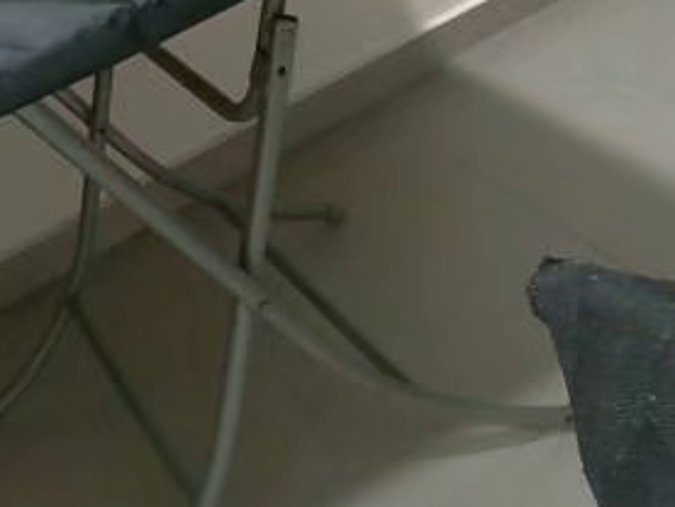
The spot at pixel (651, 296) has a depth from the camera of 9.6 cm.
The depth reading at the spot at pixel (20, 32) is 40.1 cm.
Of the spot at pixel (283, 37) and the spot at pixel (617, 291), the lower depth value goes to the spot at pixel (617, 291).
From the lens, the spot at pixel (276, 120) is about 81.7 cm away.
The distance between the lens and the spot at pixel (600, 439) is 10.0 cm.
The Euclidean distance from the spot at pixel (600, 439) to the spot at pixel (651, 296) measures 1.5 cm.
